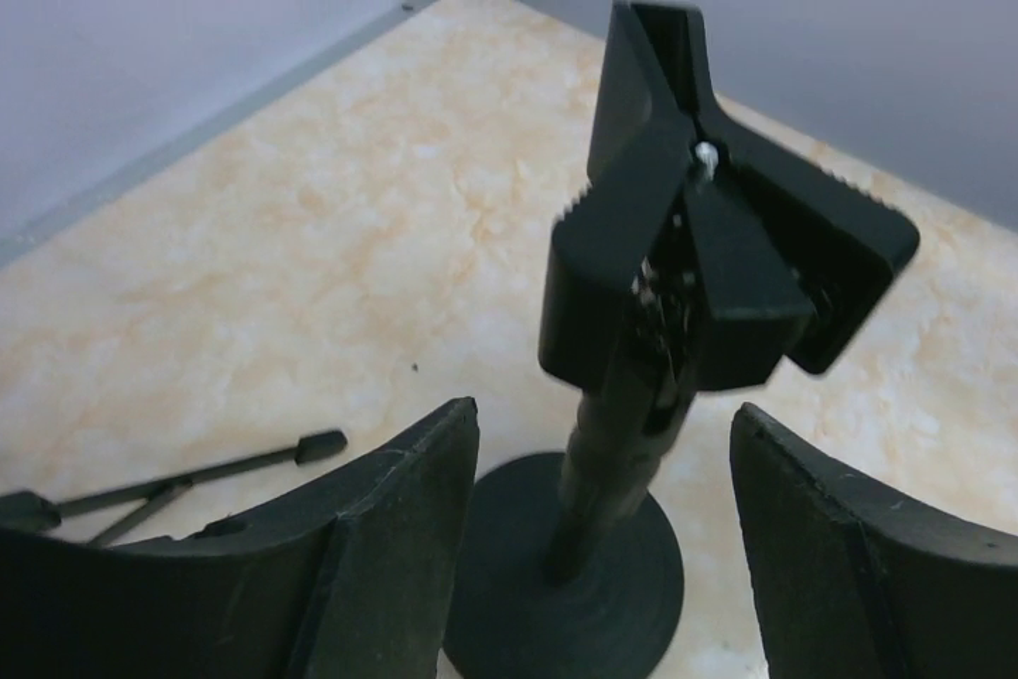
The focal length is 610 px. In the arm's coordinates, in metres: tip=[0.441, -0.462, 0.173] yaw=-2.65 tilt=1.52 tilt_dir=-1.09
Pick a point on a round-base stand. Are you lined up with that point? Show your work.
Round-base stand: pixel (590, 628)
Where the gripper would land if lowered vertically: (598, 418)
Offset right in the image ≈ 0.014 m
Offset up in the image ≈ -0.020 m
Image right, in the arm's axes = (cos(yaw), sin(yaw)) = (cos(-2.65), sin(-2.65)) = (-0.882, -0.472)
Image up, in the arm's axes = (-sin(yaw), cos(yaw)) = (0.472, -0.882)
Move = offset right × image right + offset up × image up = 0.014 × (-0.882, -0.472) + (-0.020) × (0.472, -0.882) = (-0.022, 0.011) m
Target = tip + move = (0.441, -0.462) + (-0.022, 0.011) = (0.419, -0.451) m
Length of the move = √((-0.022)² + 0.011²) = 0.025 m
Lined up (within 0.02 m)? 0.025 ≥ 0.02, so no
